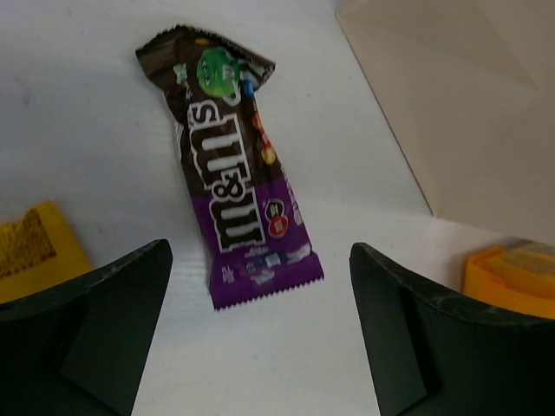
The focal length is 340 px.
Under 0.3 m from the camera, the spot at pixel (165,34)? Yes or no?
Yes
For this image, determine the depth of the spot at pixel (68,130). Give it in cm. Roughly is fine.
15
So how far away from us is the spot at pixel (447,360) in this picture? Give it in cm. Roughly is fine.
7
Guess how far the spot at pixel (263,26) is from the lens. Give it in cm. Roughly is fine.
17
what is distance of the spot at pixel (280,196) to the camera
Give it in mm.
167
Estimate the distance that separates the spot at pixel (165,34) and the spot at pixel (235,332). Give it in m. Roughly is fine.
0.16
